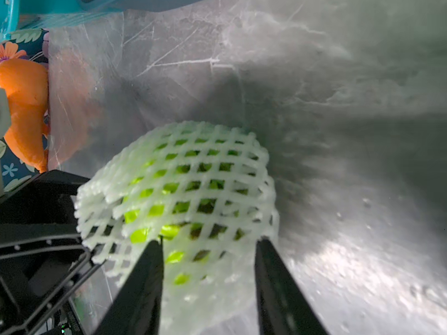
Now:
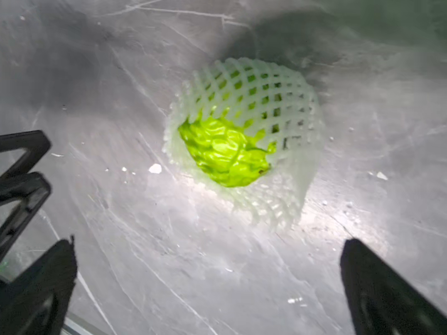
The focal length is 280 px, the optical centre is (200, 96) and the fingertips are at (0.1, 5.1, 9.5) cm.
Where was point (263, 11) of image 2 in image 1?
[244, 46]
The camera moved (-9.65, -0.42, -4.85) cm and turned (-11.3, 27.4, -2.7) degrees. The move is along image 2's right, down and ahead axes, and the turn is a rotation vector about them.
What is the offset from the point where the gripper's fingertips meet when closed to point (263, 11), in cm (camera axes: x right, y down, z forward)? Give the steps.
Same point in image 1: (244, 46)
Lens distortion: small
With the camera's turn undone = (244, 46) rotated by (11.3, -27.4, 2.7) degrees = (109, -19)
Parallax in x = 109 - 263 = -154 px
Pixels from centre = 109 - 200 = -91 px
Depth = (focal length × move right - pixels from centre × move ahead) / parallax = (280 × (-9.65) - (-91) × (-4.85)) / (-154) = (-2702 - 441.35) / (-154) = -3143.35 / (-154) = 20.4 cm
Right of the camera ≈ 4.6 cm
Down from the camera ≈ -5.8 cm
From the fingertips = (right, down, depth) - fingertips = (4.6, -5.8, 20.4) - (0.1, 5.1, 9.5) = (4.5, -10.9, 10.9) cm
Between the fingers? no
